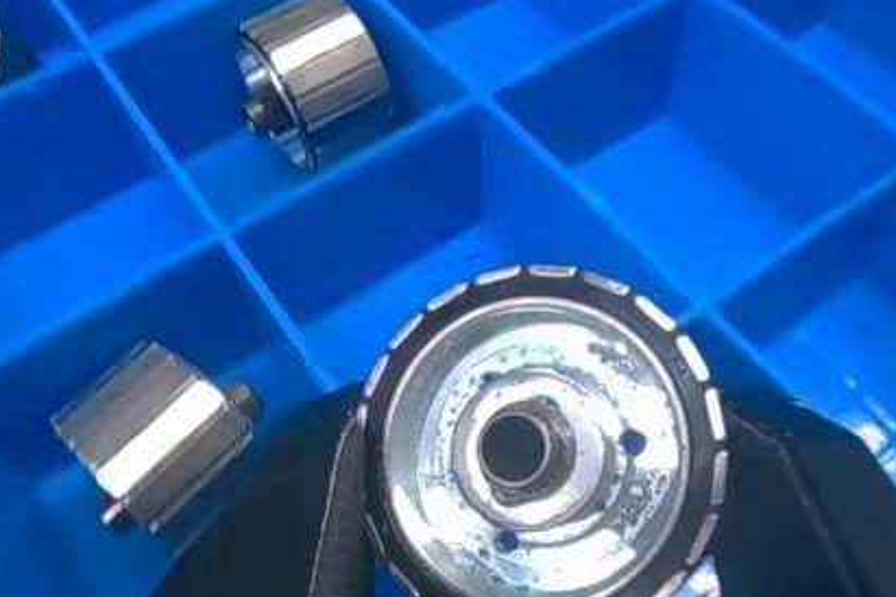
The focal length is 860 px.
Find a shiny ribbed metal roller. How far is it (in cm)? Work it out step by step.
Location: (310, 68)
Endpoints: (244, 112), (376, 49)
Apparent size = √((376 − 244)² + (112 − 49)²) = 146 px
Real size ≈ 2.9 cm
Depth = focal length × real size ÷ apparent size = 860 × 2.9 ÷ 146 = 17.1 cm
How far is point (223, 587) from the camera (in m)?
0.069
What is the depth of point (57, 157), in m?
0.167
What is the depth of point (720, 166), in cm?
17.7
